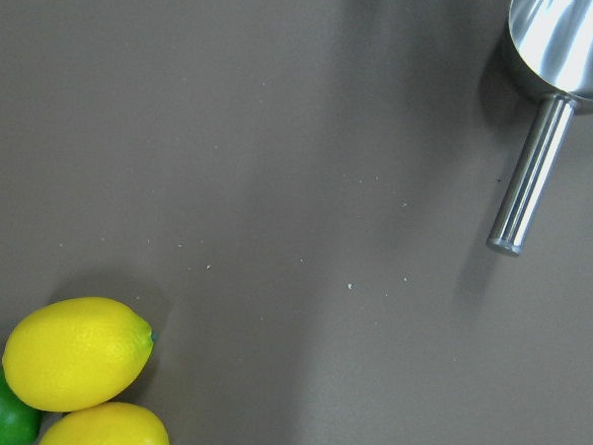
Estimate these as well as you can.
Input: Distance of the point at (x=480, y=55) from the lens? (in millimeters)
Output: 313 millimeters
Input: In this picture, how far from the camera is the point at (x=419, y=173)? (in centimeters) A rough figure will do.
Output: 32 centimeters
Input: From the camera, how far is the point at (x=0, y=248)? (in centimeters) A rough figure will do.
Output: 34 centimeters
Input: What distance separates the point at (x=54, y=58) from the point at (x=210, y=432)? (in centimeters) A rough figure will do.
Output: 29 centimeters
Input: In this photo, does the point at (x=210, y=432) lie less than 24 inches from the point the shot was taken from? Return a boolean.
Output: true
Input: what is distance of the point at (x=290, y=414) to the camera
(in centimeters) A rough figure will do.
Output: 32 centimeters
